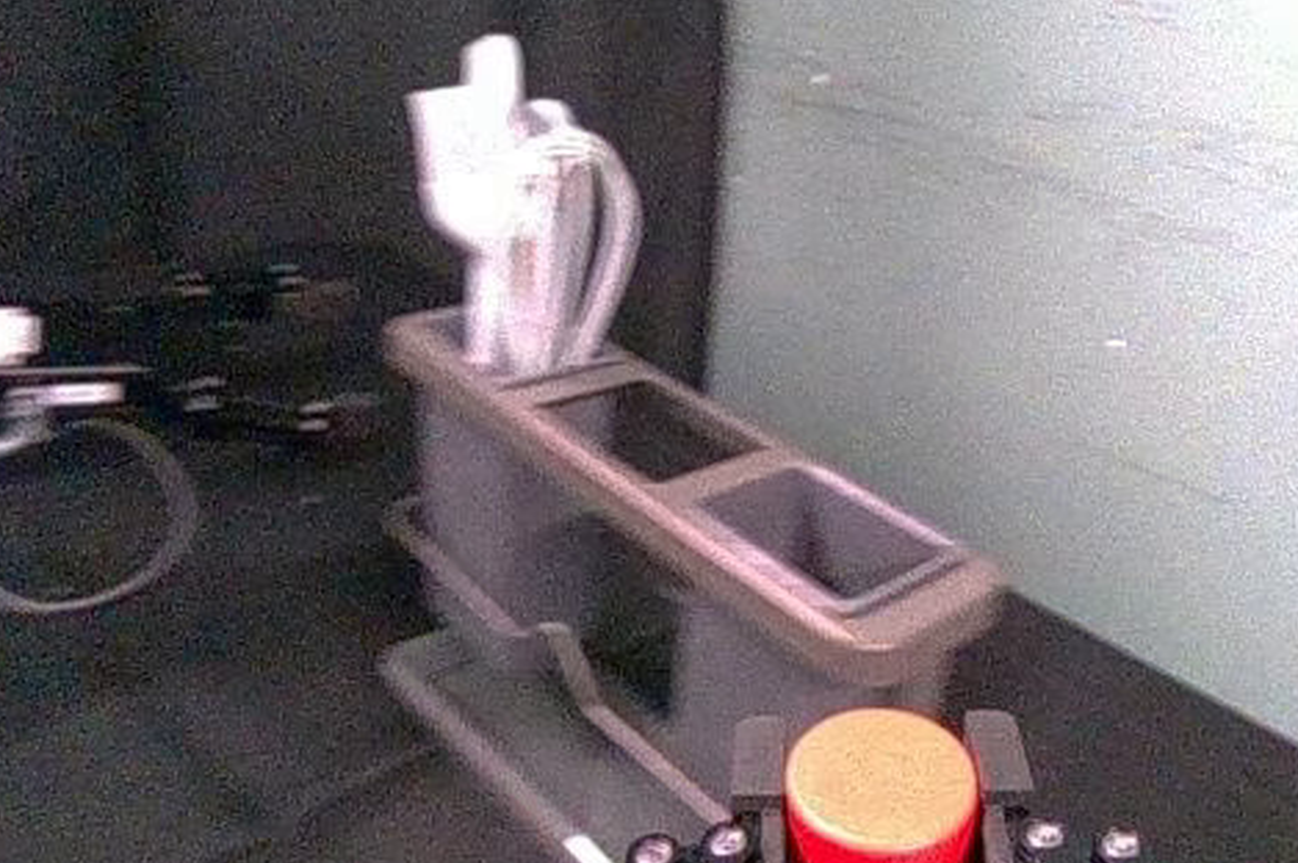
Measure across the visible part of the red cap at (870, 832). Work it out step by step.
Physical size ≈ 2.2 cm
Endpoints: (790, 832), (972, 832)
Apparent size = 972 - 790 = 182 px
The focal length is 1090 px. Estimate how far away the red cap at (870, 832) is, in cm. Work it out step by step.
Distance from the camera = focal length · physical size / apparent size = 1090 · 2.2 / 182 = 13.2 cm
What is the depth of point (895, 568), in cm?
31.2
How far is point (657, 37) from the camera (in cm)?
100.9
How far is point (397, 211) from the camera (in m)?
0.972
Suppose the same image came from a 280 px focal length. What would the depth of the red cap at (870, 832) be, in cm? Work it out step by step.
Distance from the camera = focal length · physical size / apparent size = 280 · 2.2 / 182 = 3.4 cm
